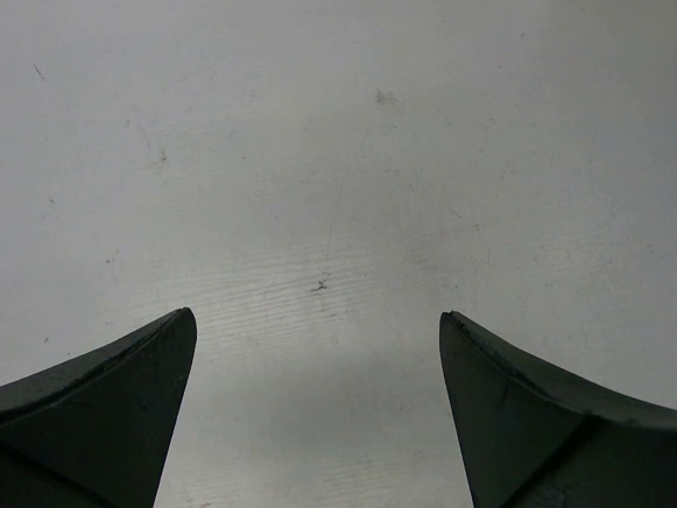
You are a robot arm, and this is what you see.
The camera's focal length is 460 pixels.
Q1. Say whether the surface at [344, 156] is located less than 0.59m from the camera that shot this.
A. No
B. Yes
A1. B

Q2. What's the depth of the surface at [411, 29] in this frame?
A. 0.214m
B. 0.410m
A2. B

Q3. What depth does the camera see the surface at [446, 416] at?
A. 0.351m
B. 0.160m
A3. A

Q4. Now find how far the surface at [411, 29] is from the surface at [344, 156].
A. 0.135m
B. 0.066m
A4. A

